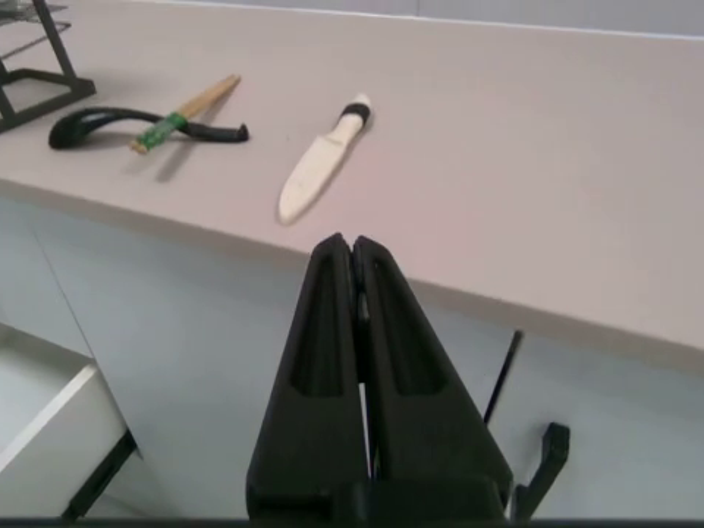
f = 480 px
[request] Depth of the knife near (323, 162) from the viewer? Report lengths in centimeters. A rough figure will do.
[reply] About 37 centimeters.
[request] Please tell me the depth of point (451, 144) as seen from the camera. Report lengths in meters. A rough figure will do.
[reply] About 0.42 meters.
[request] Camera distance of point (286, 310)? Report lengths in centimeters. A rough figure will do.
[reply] About 35 centimeters.
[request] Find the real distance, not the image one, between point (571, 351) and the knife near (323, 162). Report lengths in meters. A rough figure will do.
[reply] About 0.22 meters.
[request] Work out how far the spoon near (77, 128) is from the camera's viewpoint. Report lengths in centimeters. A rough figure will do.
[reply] About 38 centimeters.
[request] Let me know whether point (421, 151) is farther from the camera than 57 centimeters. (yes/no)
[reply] No.
